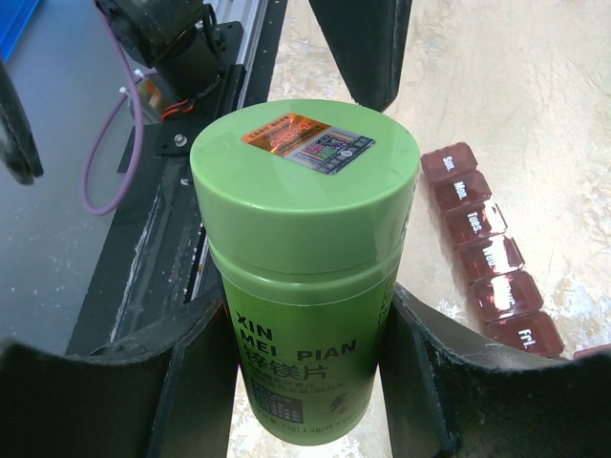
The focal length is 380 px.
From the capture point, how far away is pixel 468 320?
10.66 inches

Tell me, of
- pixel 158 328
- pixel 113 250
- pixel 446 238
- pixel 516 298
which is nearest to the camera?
pixel 158 328

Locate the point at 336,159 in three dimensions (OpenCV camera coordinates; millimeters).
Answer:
(5, -15, 76)

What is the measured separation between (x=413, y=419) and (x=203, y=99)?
0.418 meters

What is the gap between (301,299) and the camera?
0.079 meters

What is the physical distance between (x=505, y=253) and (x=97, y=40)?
0.620 meters

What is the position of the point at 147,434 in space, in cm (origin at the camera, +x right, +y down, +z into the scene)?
(-2.9, 3.5, 6.4)

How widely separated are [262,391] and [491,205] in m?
0.229

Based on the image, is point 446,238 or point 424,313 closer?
point 424,313

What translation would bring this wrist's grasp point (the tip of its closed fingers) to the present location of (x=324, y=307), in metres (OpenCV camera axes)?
(0.004, -0.002, -0.068)

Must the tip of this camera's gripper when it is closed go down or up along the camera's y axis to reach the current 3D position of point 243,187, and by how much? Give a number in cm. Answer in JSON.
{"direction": "up", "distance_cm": 2.7}

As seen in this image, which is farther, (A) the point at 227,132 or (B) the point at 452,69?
(B) the point at 452,69

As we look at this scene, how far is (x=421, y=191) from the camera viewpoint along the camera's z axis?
32.1 centimetres

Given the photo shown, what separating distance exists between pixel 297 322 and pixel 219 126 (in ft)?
0.160

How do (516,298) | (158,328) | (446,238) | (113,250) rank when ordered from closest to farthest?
(158,328) < (516,298) < (446,238) < (113,250)

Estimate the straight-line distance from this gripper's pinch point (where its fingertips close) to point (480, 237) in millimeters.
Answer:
171

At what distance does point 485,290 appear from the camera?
0.255 meters

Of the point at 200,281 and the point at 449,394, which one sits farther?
the point at 200,281

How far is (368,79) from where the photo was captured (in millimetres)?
111

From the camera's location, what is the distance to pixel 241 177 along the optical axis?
7.1 centimetres

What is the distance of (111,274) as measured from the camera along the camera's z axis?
0.367 metres

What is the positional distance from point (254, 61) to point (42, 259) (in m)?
0.328

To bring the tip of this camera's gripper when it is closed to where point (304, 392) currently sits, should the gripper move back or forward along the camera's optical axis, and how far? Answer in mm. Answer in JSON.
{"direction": "back", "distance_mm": 44}

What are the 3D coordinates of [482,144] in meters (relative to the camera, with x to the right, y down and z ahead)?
(0.147, -0.078, 0.324)

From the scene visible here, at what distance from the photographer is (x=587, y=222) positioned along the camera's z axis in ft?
0.902

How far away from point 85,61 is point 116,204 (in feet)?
0.938

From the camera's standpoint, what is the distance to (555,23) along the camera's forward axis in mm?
355
